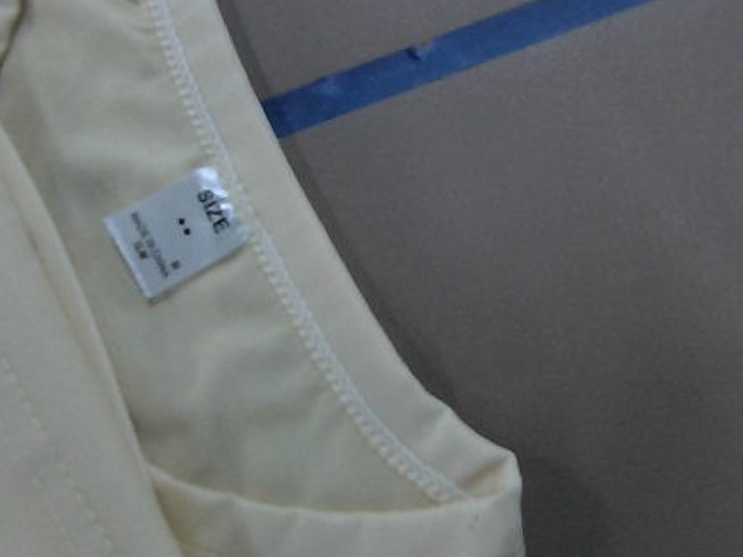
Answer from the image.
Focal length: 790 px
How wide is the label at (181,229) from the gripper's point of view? It's about 2.7 cm across.
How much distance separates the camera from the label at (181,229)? Approximately 17.8 cm.
